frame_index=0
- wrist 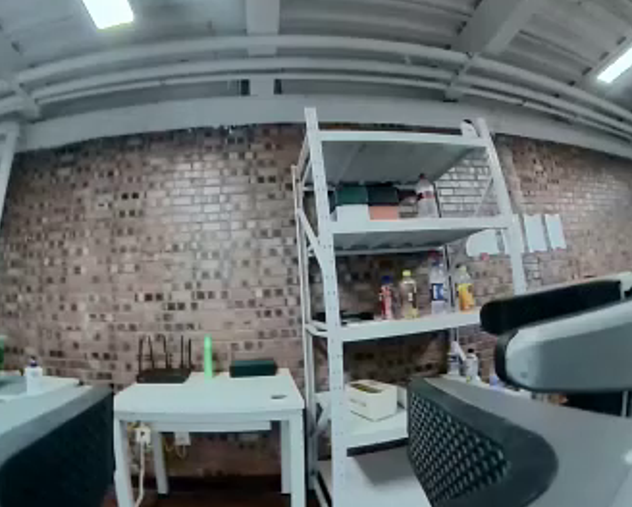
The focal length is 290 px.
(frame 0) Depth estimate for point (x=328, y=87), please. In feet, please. That's 7.2 ft.
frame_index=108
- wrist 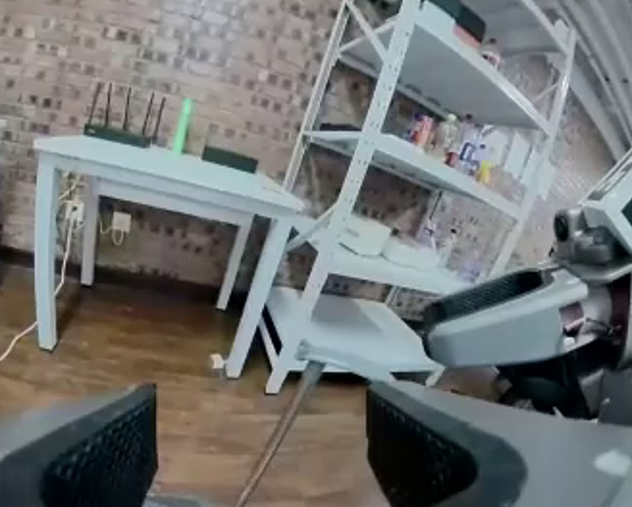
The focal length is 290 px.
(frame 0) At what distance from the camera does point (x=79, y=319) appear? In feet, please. 4.7 ft, roughly.
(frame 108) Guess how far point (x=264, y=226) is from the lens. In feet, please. About 5.0 ft.
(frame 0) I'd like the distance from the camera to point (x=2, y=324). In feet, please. Maybe 4.2 ft.
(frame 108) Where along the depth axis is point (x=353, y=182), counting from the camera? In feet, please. Its depth is about 2.9 ft.
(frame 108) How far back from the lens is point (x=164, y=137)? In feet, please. Depth: 3.8 ft.
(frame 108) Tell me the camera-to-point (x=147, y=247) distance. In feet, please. About 4.3 ft from the camera.
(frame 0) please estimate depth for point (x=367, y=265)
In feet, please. About 6.1 ft from the camera.
